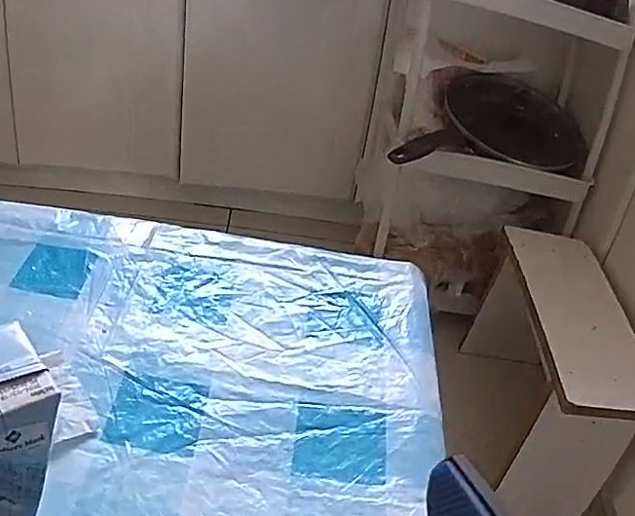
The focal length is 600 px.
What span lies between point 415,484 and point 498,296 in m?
0.69

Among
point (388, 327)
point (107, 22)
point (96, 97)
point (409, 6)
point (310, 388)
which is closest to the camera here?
point (310, 388)

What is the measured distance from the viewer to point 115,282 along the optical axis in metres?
0.42

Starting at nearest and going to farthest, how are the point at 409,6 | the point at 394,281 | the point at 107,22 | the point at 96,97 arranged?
the point at 394,281 < the point at 409,6 < the point at 107,22 < the point at 96,97

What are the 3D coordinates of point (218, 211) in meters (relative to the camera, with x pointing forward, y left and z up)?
(1.266, 0.209, 0.099)

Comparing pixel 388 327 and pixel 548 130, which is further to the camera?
pixel 548 130

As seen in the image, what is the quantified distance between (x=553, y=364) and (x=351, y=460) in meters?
0.46

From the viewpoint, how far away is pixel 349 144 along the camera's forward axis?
3.883ft

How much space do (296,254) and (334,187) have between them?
2.518 ft

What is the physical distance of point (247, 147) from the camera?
118.2 cm

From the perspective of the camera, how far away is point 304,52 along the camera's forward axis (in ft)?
3.51

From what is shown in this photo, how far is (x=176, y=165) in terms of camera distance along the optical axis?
120.7 cm

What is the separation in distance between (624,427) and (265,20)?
2.875ft

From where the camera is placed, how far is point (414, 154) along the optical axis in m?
0.87

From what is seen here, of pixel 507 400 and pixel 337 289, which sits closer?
pixel 337 289

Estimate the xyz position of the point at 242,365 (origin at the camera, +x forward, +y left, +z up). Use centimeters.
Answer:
(38.2, 4.8, -7.0)

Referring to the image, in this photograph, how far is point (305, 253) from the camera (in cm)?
49.0

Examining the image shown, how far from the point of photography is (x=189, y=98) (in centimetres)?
112.2

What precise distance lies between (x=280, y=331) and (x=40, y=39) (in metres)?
0.94

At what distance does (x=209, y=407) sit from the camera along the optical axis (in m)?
0.35

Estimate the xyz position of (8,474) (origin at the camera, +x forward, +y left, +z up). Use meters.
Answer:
(0.199, 0.117, -0.084)

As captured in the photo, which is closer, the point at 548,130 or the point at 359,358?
the point at 359,358

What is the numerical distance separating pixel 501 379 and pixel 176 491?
84.8 cm
